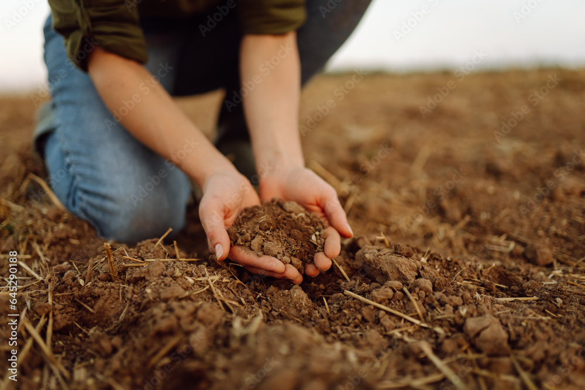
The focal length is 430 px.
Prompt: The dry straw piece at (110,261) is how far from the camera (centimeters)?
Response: Roughly 48.3 centimeters from the viewpoint.

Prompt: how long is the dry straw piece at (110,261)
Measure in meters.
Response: Around 0.045 meters, longest side.

